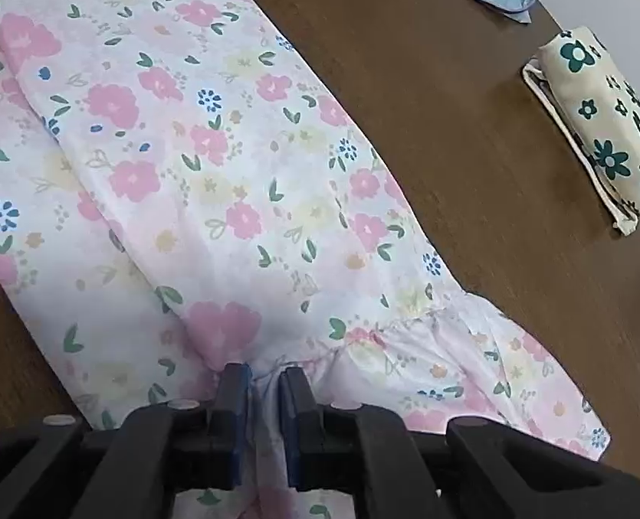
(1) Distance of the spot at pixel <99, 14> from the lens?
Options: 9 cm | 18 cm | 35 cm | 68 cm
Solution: 18 cm
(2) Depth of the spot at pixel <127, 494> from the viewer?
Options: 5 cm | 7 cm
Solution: 7 cm
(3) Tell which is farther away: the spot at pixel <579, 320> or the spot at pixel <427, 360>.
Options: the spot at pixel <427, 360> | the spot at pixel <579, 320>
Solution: the spot at pixel <579, 320>
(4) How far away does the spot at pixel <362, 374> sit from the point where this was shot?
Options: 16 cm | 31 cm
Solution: 16 cm
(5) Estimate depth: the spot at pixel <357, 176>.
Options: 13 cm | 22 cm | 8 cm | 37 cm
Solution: 22 cm
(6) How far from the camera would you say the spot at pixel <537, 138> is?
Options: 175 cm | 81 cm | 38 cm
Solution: 38 cm
